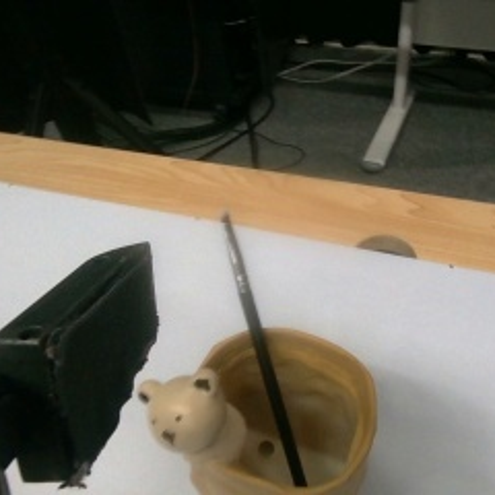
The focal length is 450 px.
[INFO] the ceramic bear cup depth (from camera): 8.7 inches
